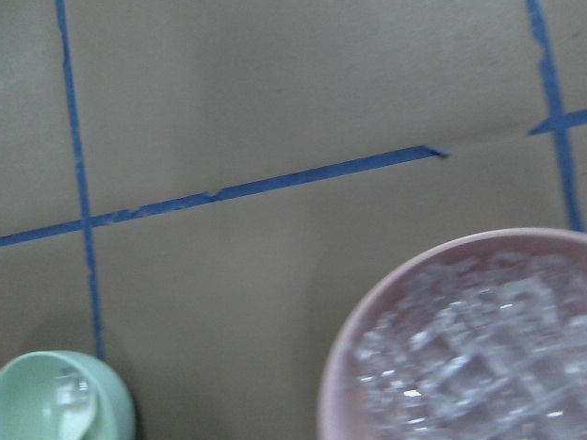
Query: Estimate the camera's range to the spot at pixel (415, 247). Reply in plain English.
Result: The spot at pixel (415, 247) sits about 32.8cm away.
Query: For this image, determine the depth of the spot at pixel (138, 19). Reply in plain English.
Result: It's about 40.1cm away.
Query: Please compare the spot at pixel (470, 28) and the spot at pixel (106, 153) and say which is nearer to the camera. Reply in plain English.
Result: The closer one is the spot at pixel (470, 28).
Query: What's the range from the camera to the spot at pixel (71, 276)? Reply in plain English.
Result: I'd estimate 41.3cm.
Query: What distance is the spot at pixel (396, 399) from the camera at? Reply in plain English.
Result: 27.6cm or so.
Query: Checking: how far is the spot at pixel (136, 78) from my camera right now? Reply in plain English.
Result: Maybe 40.0cm.
